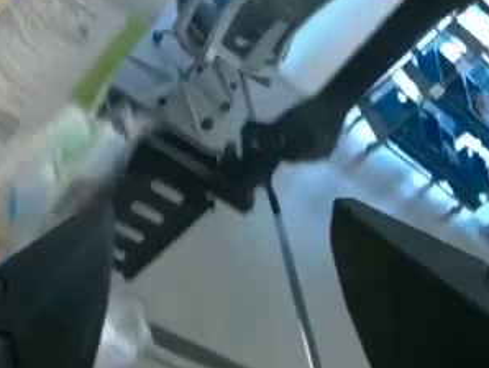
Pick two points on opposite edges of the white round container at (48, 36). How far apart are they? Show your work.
Actual size ~ 8.5 cm
Edge pixels: (9, 3), (91, 72)
Apparent size = sqrt((91 - 9)**2 + (72 - 3)**2) = 107 px
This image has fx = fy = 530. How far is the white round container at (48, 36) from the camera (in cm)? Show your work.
Distance = focal length * actual size / apparent size = 530 * 8.5 / 107 = 42.1 cm
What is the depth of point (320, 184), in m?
3.44
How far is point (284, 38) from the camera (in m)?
2.44
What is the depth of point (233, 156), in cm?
68.8
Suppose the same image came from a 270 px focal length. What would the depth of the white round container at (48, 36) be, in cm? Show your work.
Distance = focal length * actual size / apparent size = 270 * 8.5 / 107 = 21.4 cm
